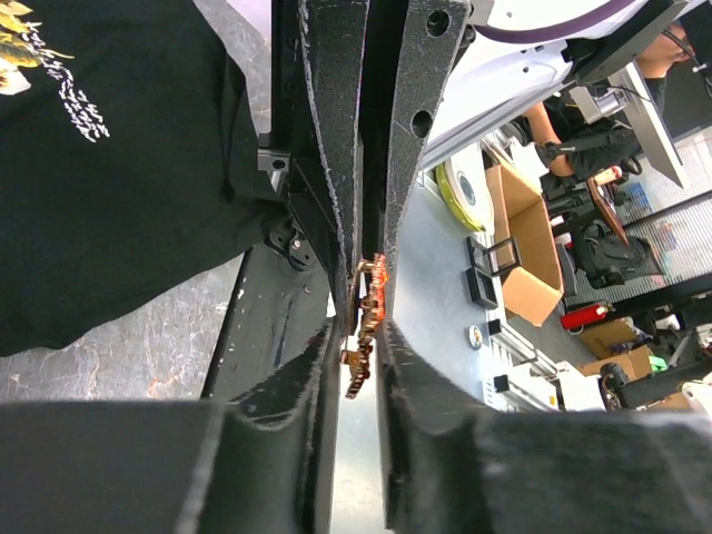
distance from camera to pixel column 602, row 272?
[1] 671 centimeters
[2] 364 centimeters
[3] 197 centimeters
[4] 1239 centimeters
Answer: 2
Please tell me the depth of pixel column 208, row 256 as seen from the camera.
[1] 42 centimeters
[2] 21 centimeters
Answer: 1
Estimate the camera's range to pixel column 527, row 309.
[1] 103 centimeters
[2] 208 centimeters
[3] 50 centimeters
Answer: 1
How far away from the viewer does pixel column 167, row 396 sit?
[1] 24 centimeters
[2] 12 centimeters
[3] 17 centimeters
[4] 34 centimeters
Answer: 4
For this photo, is pixel column 1, row 226 or pixel column 471, row 177 closer to the camera?
[1] pixel column 1, row 226
[2] pixel column 471, row 177
Answer: 1
how far away is pixel column 602, row 272 from pixel column 383, row 23
[1] 193 centimeters
[2] 403 centimeters
[3] 92 centimeters
Answer: 2
Is pixel column 383, row 23 out past 8.6 centimeters from the camera?
[1] Yes
[2] No
Answer: 1
